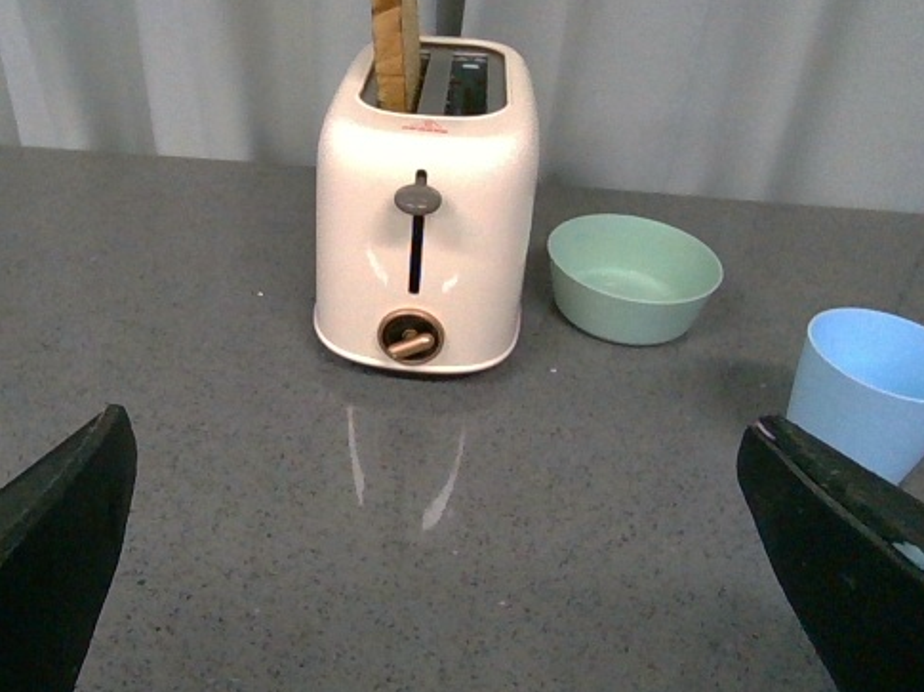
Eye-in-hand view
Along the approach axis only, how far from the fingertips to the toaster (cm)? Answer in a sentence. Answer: That'd be 28.3 cm.
